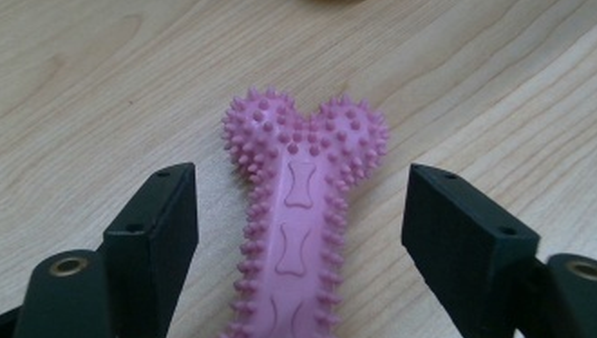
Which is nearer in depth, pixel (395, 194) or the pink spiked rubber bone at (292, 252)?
pink spiked rubber bone at (292, 252)
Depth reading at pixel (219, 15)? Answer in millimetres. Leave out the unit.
186
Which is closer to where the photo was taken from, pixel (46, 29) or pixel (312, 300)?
pixel (312, 300)
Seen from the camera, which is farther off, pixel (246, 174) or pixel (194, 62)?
pixel (194, 62)
